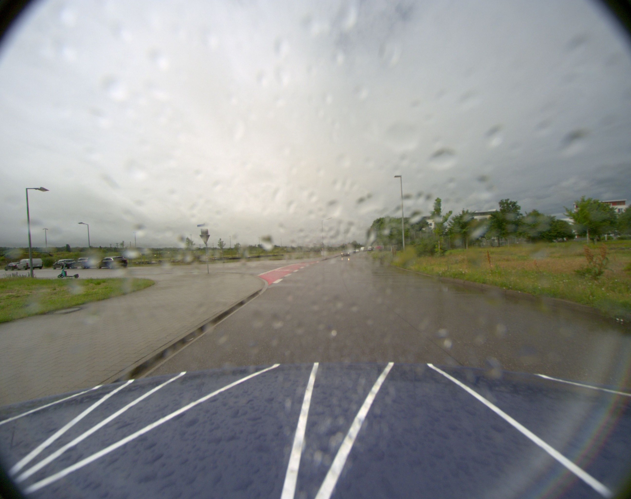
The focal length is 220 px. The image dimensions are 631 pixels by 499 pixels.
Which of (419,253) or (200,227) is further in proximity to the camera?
(419,253)

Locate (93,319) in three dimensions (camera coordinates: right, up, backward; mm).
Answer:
(-5491, -1663, -5454)

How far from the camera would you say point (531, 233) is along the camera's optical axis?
56.1m

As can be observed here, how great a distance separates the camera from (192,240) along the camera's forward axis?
58.1 metres

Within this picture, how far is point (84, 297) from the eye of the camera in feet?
27.7

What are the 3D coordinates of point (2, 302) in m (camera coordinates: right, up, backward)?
(-12.04, -1.92, -8.49)

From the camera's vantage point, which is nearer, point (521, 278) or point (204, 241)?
point (521, 278)

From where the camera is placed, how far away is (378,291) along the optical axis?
28.8 ft

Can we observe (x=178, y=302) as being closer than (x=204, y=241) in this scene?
Yes

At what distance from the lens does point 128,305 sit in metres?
6.95

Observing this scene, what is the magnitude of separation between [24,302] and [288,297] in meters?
10.2

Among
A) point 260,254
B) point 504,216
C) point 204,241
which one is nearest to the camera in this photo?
point 204,241

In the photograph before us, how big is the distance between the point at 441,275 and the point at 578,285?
15.7ft

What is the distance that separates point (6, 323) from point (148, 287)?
5.24m

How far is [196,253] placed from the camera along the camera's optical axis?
3885cm

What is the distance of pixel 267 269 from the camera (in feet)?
65.7

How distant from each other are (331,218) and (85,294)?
1766 inches

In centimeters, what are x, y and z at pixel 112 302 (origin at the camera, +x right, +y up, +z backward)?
(-700, -171, -759)

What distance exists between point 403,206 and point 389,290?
13633mm

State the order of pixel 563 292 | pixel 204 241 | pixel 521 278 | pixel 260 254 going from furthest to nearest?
pixel 260 254 > pixel 204 241 > pixel 521 278 > pixel 563 292

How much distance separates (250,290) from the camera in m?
9.53

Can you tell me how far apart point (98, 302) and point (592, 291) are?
14.7 meters

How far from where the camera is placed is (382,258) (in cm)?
2563
